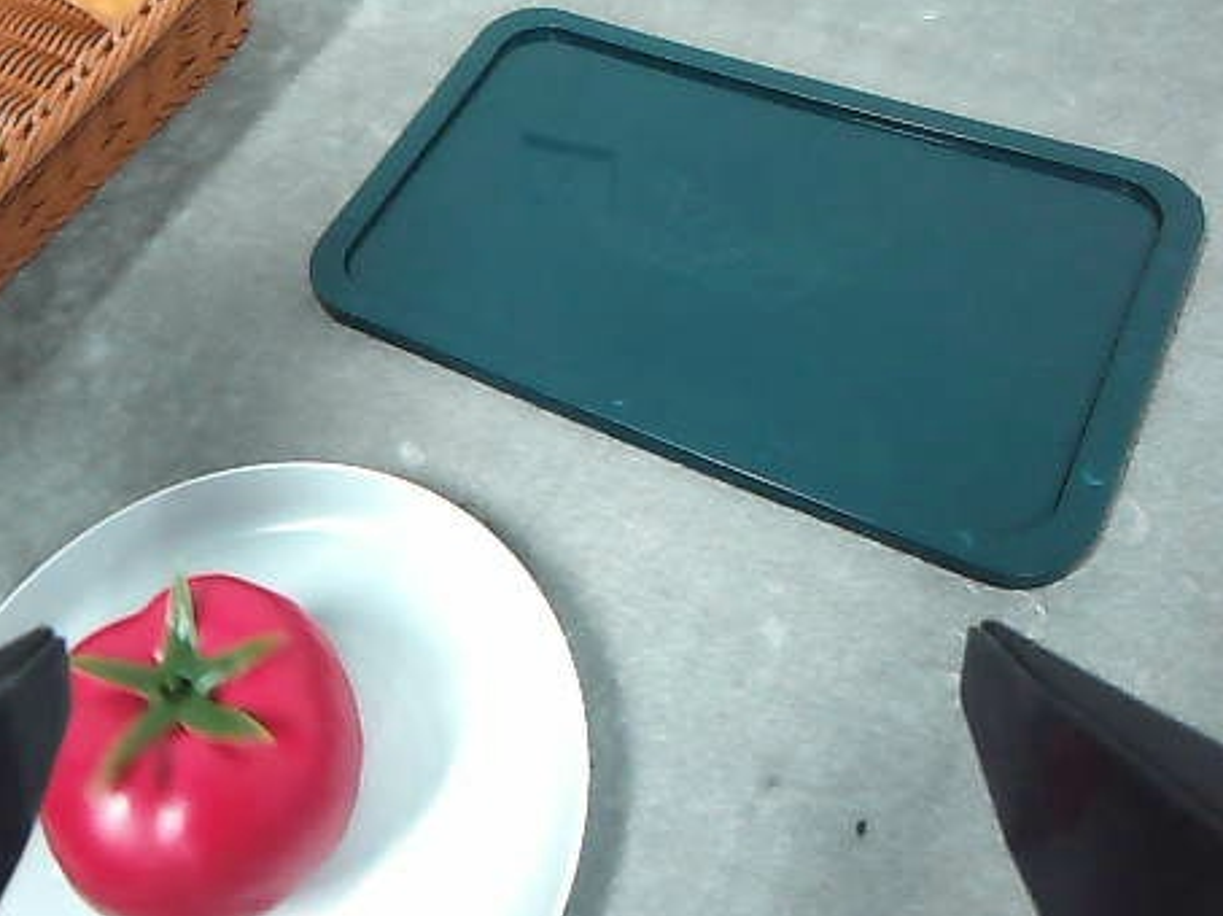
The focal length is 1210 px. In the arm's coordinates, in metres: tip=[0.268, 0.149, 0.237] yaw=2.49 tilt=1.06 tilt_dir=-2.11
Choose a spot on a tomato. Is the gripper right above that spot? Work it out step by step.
Tomato: at (208, 761)
Spot straight below the gripper: below the picture
Gap right in the picture ≈ -0.097 m
Gap up in the picture ≈ 0.049 m
Picture right, in the arm's axes = (cos(yaw), sin(yaw)) = (cos(2.49), sin(2.49)) = (-0.795, 0.606)
Picture up, in the arm's axes = (-sin(yaw), cos(yaw)) = (-0.606, -0.795)
Move = gap right × picture right + gap up × picture up = -0.097 × (-0.795, 0.606) + 0.049 × (-0.606, -0.795) = (0.047, -0.098) m
New position = tip + move = (0.268, 0.149) + (0.047, -0.098) = (0.315, 0.051) m
Distance to move = √(0.047² + (-0.098)²) = 0.109 m
Lined up (within 0.02 m)? 0.109 ≥ 0.02, so no
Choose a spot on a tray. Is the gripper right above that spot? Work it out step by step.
Tray: at (890, 316)
Spot straight below the gripper: below the picture
Gap right in the picture ≈ 0.085 m
Gap up in the picture ≈ 0.204 m
Picture right, in the arm's axes = (cos(yaw), sin(yaw)) = (cos(2.49), sin(2.49)) = (-0.795, 0.606)
Picture up, in the arm's axes = (-sin(yaw), cos(yaw)) = (-0.606, -0.795)
Move = gap right × picture right + gap up × picture up = 0.085 × (-0.795, 0.606) + 0.204 × (-0.606, -0.795) = (-0.191, -0.111) m
New position = tip + move = (0.268, 0.149) + (-0.191, -0.111) = (0.077, 0.038) m
Distance to move = √((-0.191)² + (-0.111)²) = 0.221 m
Lined up (within 0.02 m)? 0.221 ≥ 0.02, so no
